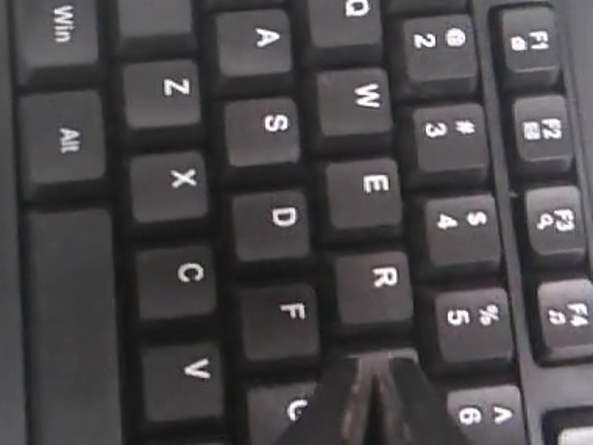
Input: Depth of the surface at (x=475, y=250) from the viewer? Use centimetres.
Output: 14.7
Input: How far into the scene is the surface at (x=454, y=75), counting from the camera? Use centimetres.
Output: 15.3
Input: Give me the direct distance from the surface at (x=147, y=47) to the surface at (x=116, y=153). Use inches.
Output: 0.9
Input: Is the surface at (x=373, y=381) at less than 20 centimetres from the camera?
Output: Yes.
